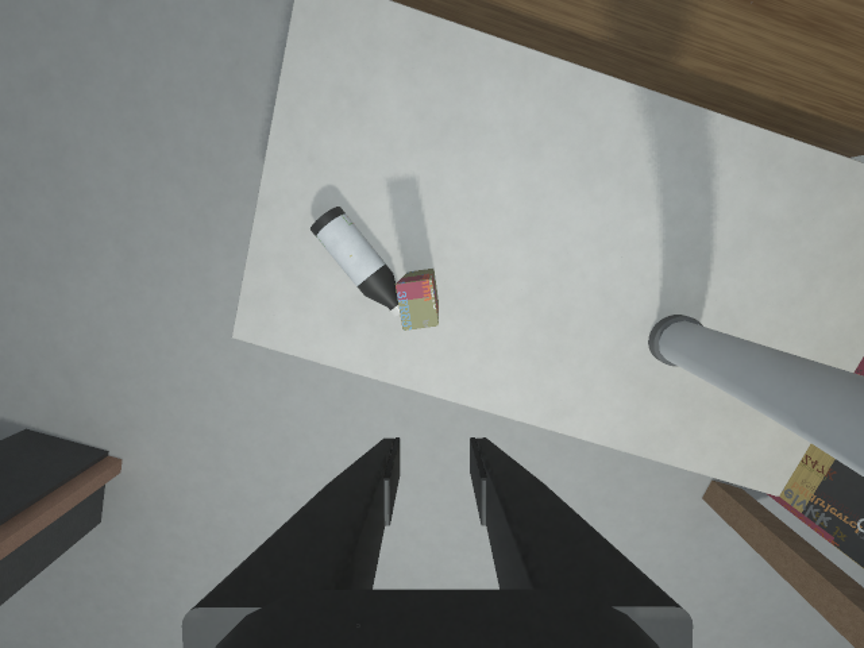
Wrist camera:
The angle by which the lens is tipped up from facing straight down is 13°.
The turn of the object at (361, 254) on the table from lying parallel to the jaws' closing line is 52°.
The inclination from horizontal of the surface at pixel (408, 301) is 0°.
